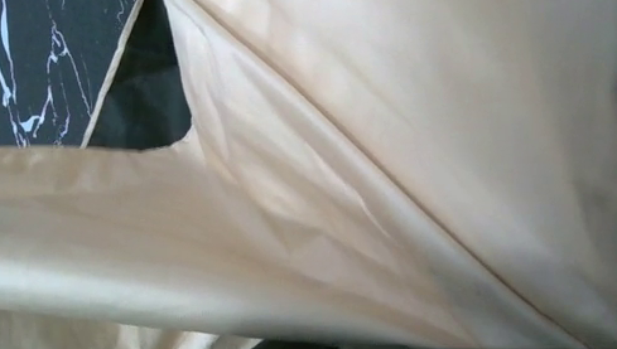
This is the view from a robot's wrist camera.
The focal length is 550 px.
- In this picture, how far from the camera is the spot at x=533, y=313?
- 12.3 centimetres
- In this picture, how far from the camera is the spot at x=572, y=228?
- 11.5 centimetres
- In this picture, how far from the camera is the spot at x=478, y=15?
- 11.6 centimetres
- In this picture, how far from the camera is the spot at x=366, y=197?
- 14.2 centimetres
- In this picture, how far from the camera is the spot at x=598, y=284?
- 11.4 centimetres
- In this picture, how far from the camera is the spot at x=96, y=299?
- 12.5 centimetres
